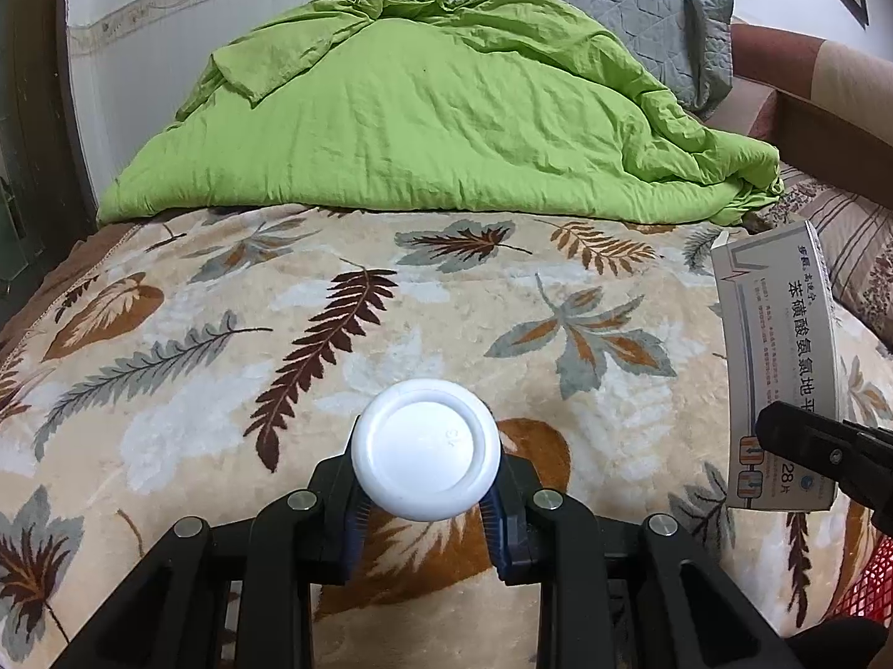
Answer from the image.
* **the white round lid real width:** 3 cm
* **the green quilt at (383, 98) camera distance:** 51 cm
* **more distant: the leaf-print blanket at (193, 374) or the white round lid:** the leaf-print blanket
